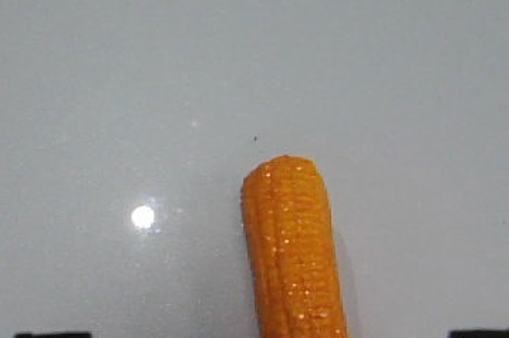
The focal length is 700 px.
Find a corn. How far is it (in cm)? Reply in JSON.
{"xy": [297, 300], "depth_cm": 30.1}
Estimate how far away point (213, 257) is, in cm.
36.4
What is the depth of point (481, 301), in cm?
34.2
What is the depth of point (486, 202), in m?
0.370
